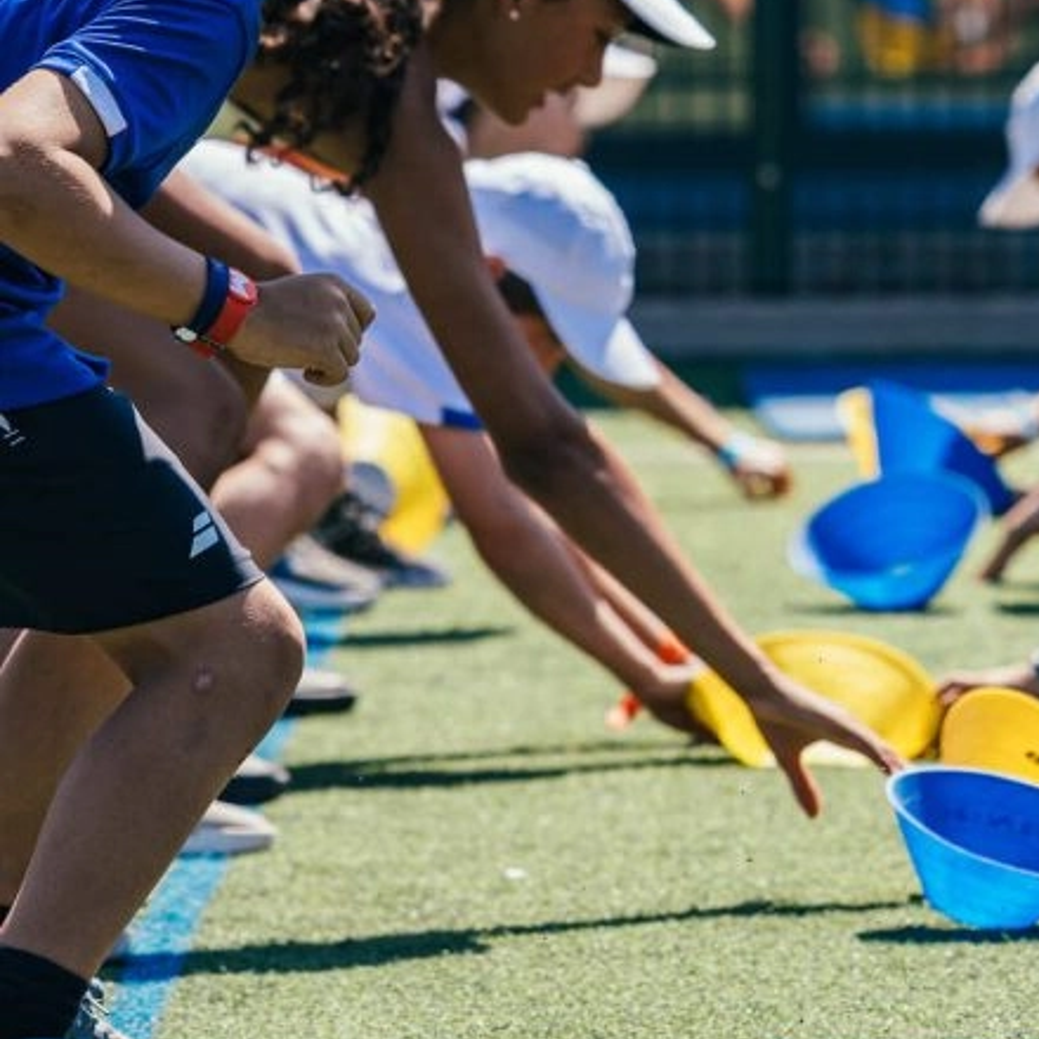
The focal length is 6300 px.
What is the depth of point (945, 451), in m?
12.618
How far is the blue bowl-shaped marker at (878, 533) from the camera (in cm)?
1154.8
